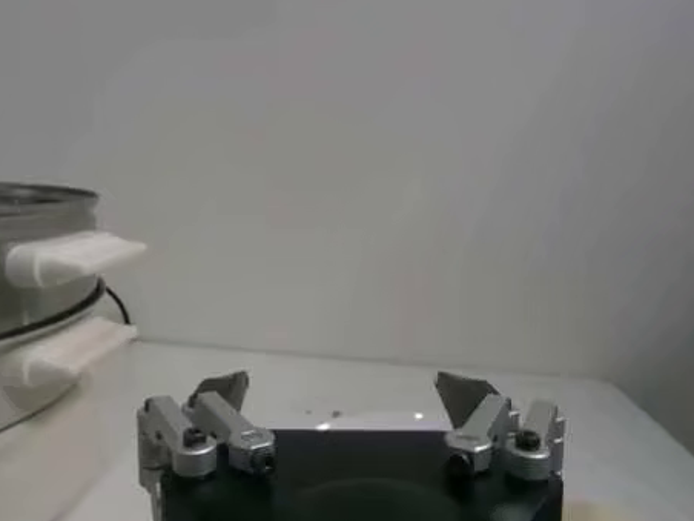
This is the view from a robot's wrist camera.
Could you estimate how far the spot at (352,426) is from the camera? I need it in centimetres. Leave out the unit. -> 50.6
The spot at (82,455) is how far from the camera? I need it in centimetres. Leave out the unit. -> 36.7
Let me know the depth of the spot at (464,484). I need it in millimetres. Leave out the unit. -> 140
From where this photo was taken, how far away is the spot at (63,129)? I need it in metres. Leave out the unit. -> 0.639
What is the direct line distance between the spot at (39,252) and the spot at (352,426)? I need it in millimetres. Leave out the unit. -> 342
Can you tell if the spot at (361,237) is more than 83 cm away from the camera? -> no
